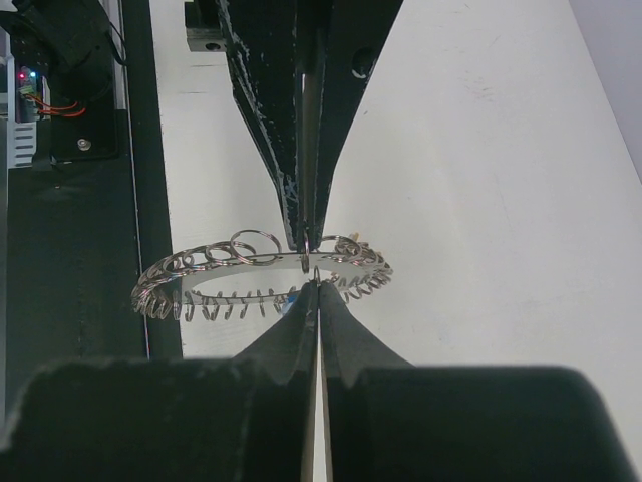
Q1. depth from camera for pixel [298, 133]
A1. 13.6 cm, roughly.

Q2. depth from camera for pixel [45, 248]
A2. 41.6 cm, roughly.

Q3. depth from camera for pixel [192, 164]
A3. 47.6 cm, roughly.

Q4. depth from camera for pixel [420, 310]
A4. 48.7 cm, roughly.

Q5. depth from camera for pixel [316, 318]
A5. 10.7 cm, roughly.

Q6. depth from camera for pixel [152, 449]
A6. 2.9 cm, roughly.

